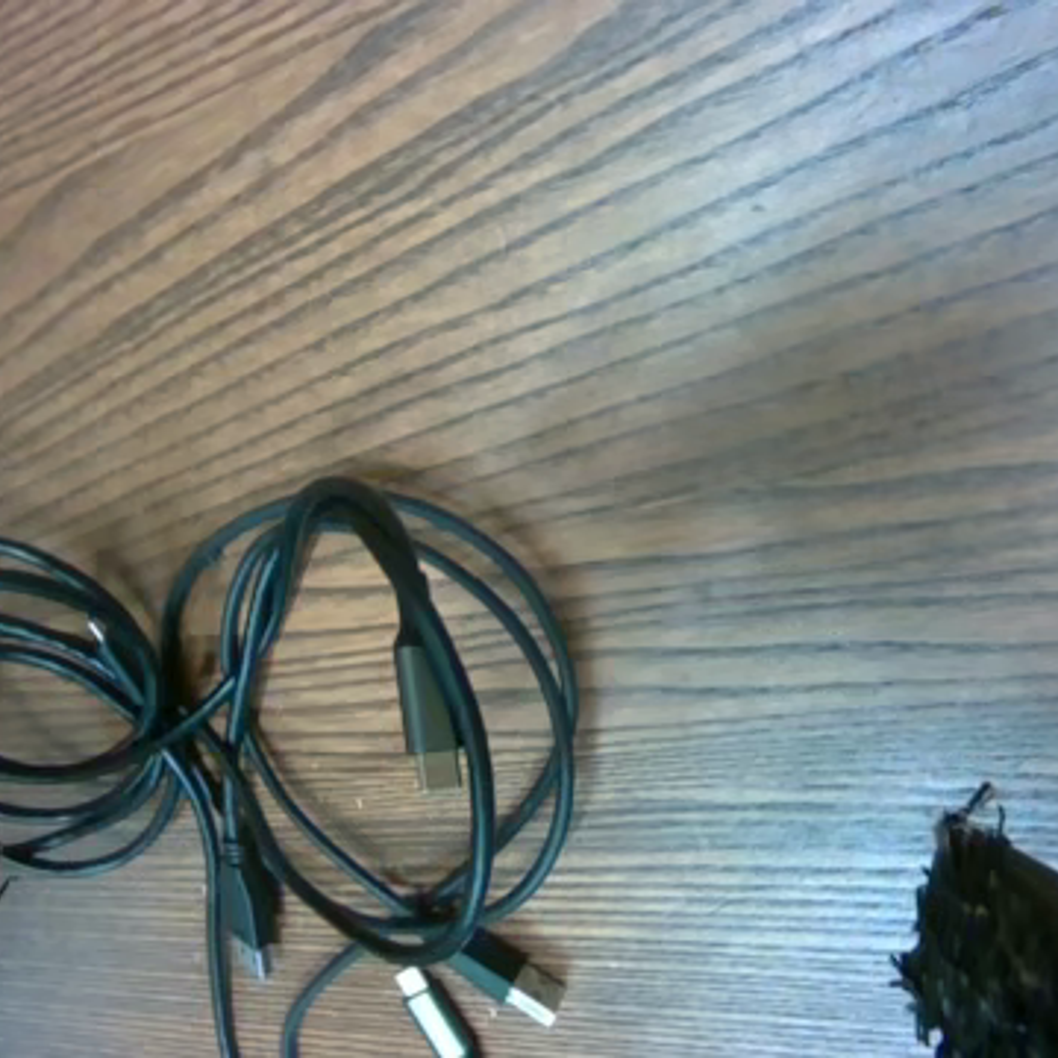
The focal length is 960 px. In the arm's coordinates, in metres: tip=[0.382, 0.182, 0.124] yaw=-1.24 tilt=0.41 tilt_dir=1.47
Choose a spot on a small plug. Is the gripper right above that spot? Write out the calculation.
Small plug: pixel (430, 736)
Going straight down, the gripper lands at: (687, 541)
Error right in the image ≈ -0.058 m
Error up in the image ≈ -0.055 m
Image right, in the arm's axes = (cos(yaw), sin(yaw)) = (cos(-1.24), sin(-1.24)) = (0.325, -0.946)
Image up, in the arm's axes = (-sin(yaw), cos(yaw)) = (0.946, 0.325)
Move = error right * image right + error up * image up = -0.058 * (0.325, -0.946) + (-0.055) * (0.946, 0.325) = (-0.071, 0.037) m
Target = tip + move = (0.382, 0.182) + (-0.071, 0.037) = (0.311, 0.219) m
Length of the move = sqrt((-0.071)^2 + 0.037^2) = 0.080 m
Lined up (within 0.02 m)? 0.080 >= 0.02, so no
